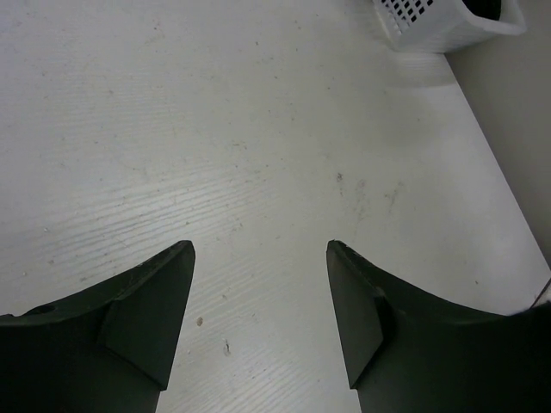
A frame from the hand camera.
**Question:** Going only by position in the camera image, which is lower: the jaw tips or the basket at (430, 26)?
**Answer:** The jaw tips.

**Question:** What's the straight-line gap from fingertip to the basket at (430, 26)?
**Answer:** About 43.9 cm.

